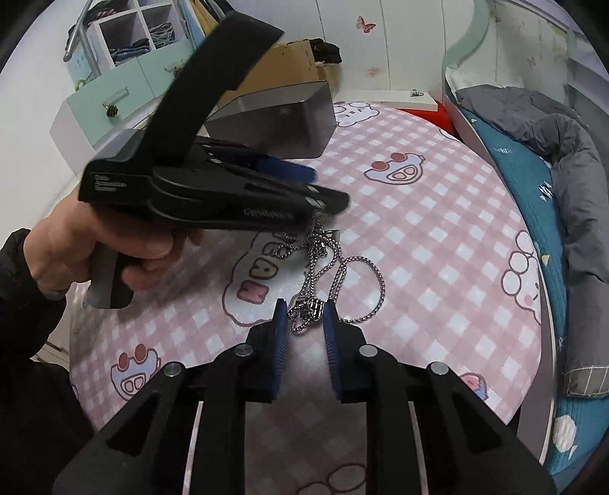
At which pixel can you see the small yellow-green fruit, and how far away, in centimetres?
No small yellow-green fruit in view, so I can't say.
Who is nearer to the camera, the point at [358, 51] or the point at [397, 227]?
It's the point at [397, 227].
Please tell me the depth of the point at [334, 261] as seen from the camera.
Estimated at 15.8 cm.
